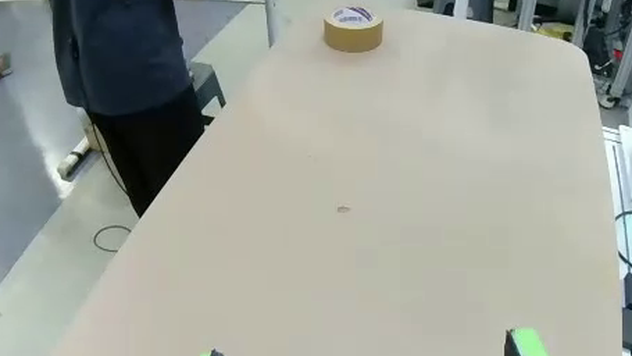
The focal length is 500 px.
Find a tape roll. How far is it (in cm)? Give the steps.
Location: (353, 31)
Endpoints: (324, 29), (382, 29)
Size in pixels = 382 - 324 = 58 px
Actual size: about 10.6 cm
Depth = focal length * actual size / size in pixels = 500 * 10.6 / 58 = 91.4 cm
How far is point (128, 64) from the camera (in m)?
0.945
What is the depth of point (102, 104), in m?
1.011
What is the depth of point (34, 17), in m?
3.157
